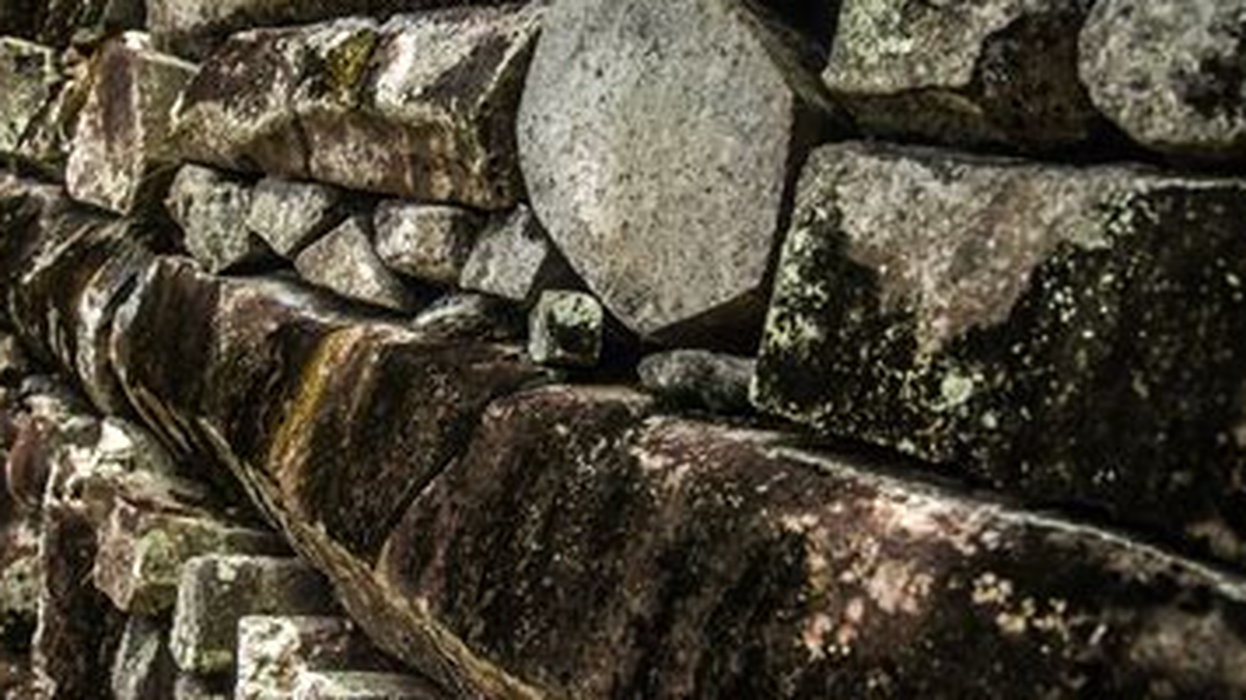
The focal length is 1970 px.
Prompt: Estimate the distance from the camera to the elongated stone slab at column 369, row 103.
Response: 2.68 m

